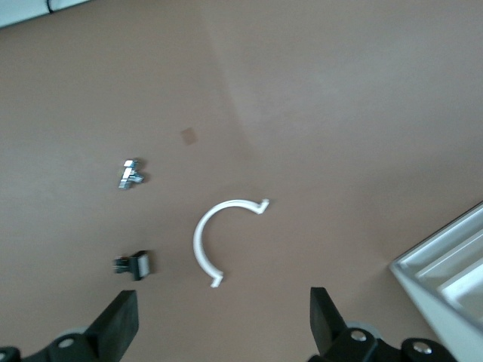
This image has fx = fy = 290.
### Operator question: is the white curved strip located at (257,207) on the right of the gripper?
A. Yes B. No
A

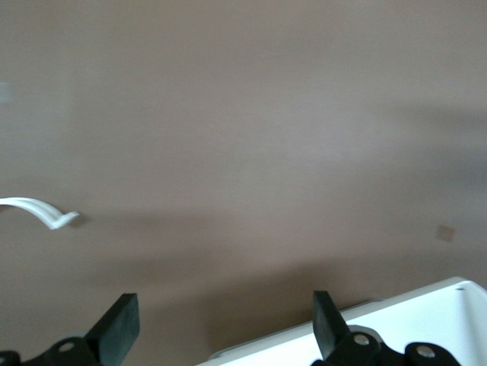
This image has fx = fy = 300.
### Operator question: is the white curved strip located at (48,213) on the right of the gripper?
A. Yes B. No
B

